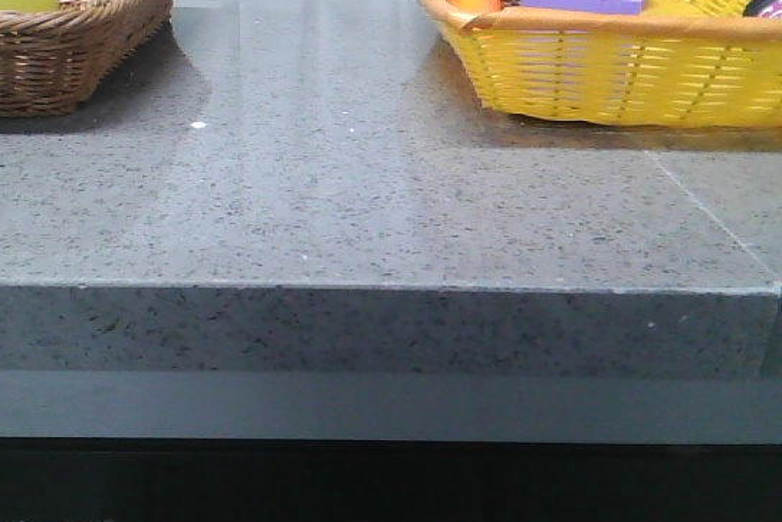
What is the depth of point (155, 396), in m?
0.29
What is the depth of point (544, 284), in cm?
25.2
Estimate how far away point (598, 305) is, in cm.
25.1
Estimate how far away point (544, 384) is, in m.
0.29
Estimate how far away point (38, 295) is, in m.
0.26
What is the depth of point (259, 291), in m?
0.25
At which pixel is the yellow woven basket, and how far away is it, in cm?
(692, 56), 33.9 cm
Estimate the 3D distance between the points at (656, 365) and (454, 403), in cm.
8.0
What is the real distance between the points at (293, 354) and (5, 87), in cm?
23.6
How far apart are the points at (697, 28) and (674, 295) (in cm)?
14.2
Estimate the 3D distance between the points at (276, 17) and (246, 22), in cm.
3.8
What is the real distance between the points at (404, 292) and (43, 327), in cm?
13.3
